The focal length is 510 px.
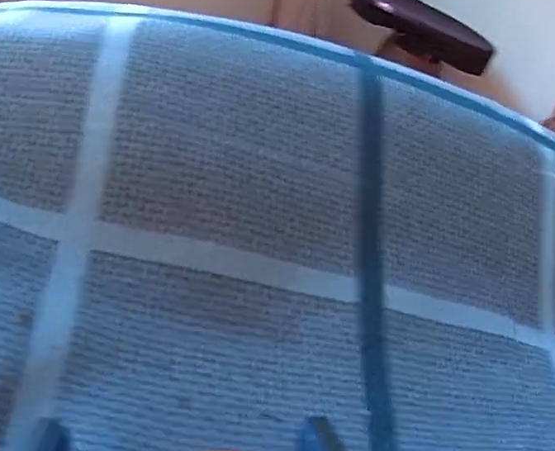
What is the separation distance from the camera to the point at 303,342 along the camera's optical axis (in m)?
0.162

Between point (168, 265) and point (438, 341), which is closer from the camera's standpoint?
point (168, 265)

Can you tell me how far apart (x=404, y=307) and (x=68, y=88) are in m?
0.146

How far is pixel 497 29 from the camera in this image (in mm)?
2097

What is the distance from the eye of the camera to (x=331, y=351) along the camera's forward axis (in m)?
0.164

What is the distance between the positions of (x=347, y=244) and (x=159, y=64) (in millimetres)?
96

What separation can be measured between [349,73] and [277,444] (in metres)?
0.152

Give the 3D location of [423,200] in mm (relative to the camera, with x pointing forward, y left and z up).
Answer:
(205, -61, 12)

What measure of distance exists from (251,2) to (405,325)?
202.4cm

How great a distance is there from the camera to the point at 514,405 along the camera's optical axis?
0.571ft

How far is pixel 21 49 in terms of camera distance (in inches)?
6.57

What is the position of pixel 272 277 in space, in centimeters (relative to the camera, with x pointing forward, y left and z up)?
(17.1, 0.2, -1.8)

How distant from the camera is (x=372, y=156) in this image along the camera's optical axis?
0.659 ft

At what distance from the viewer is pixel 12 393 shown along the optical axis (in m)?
0.112

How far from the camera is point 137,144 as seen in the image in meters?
0.170

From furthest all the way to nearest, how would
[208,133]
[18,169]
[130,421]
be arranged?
[208,133] → [18,169] → [130,421]

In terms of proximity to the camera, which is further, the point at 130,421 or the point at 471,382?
the point at 471,382

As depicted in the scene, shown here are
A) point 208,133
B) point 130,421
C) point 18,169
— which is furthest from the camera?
point 208,133

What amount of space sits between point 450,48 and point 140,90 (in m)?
1.835

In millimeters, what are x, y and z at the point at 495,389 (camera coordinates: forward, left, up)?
(177, -88, -59)

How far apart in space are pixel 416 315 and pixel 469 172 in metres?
0.074

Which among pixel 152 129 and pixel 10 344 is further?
pixel 152 129

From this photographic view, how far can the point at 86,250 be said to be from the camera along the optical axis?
6.08 inches
